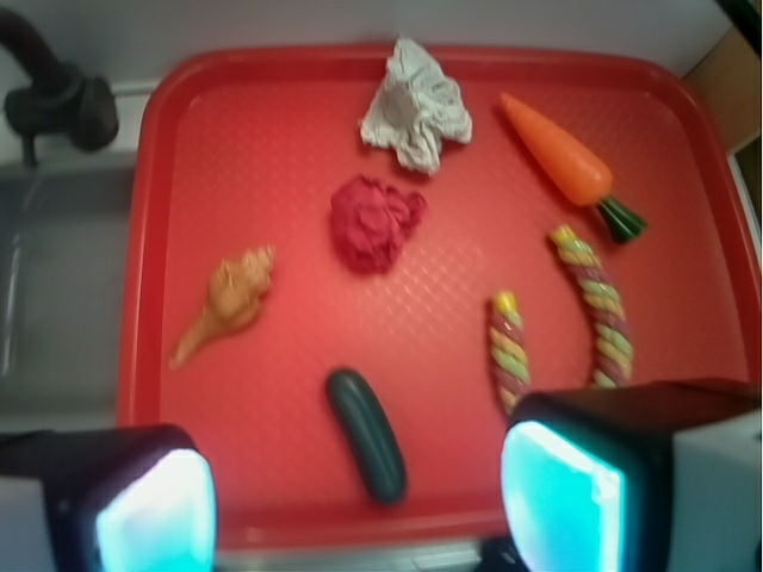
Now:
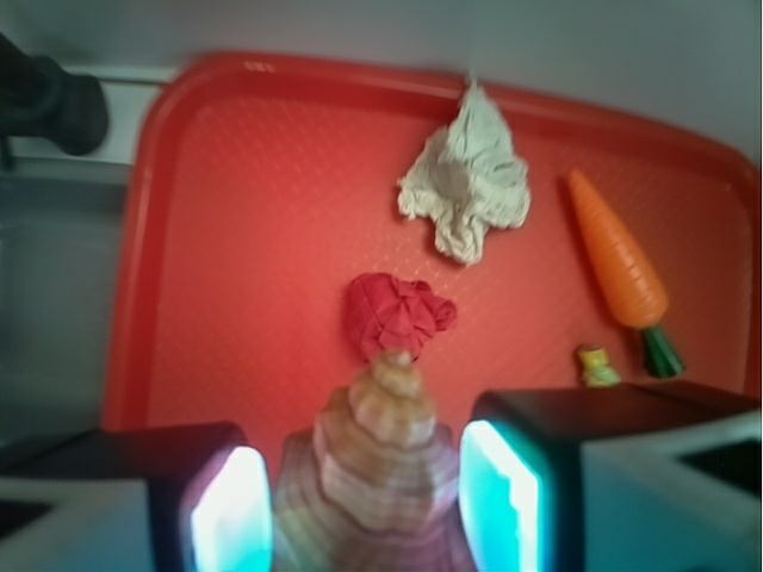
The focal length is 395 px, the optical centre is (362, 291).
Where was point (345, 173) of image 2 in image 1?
[314, 127]
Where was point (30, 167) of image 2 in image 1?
[51, 165]
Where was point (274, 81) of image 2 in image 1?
[248, 69]
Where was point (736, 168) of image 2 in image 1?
[645, 74]
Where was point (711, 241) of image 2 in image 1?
[642, 133]
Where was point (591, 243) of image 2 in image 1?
[531, 143]
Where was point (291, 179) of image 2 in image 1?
[271, 138]
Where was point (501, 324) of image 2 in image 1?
[472, 224]
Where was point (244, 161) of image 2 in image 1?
[232, 131]
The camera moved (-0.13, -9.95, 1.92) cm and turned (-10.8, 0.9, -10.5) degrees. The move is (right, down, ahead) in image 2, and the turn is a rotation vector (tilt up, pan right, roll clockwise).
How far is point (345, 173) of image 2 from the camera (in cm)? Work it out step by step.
Same point in image 1: (314, 127)
Lens distortion: small
Corrected for the turn = (314, 127) rotated by (10.8, -0.9, 10.5) degrees = (344, 23)
Parallax in y = 23 - 173 = -150 px
Pixels from centre = 23 - 291 = -268 px
Depth = (focal length * move down - pixels from centre * move ahead) / parallax = (395 * (-9.95) - (-268) * 1.92) / (-150) = (-3930.25 - (-514.56)) / (-150) = -3415.69 / (-150) = 22.8 cm
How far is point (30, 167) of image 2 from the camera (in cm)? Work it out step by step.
Same point in image 1: (51, 165)
Lens distortion: too large to triangulate
Estimated depth: about 20.9 cm
